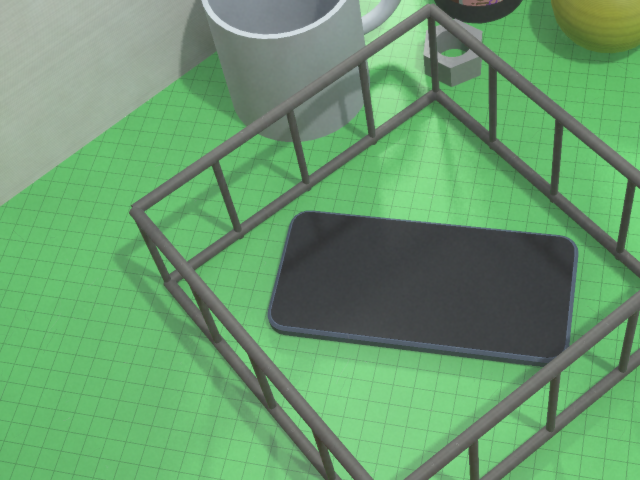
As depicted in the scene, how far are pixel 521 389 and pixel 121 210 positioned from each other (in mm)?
268

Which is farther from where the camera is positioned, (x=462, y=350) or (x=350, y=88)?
(x=350, y=88)

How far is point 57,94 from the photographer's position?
24.94 inches

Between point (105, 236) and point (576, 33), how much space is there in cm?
28.2

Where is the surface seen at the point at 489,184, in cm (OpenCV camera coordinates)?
(9.1, -3.0, 62.4)

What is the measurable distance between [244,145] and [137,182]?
6.4cm

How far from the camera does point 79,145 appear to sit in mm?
671

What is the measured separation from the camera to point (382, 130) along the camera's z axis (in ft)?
2.11

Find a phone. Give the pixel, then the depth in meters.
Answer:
[426, 287], 0.586 meters

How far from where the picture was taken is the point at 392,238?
604 mm

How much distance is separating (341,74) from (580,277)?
159 mm

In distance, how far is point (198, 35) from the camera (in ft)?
2.23

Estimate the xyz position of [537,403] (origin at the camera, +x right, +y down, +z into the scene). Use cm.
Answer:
(10.4, 7.8, 55.4)

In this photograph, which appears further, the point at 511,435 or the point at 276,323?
the point at 276,323

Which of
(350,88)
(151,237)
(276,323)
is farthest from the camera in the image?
(350,88)

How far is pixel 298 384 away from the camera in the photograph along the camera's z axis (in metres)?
0.57

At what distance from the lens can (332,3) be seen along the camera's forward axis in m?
0.66

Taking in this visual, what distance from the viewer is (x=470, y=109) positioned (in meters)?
0.65
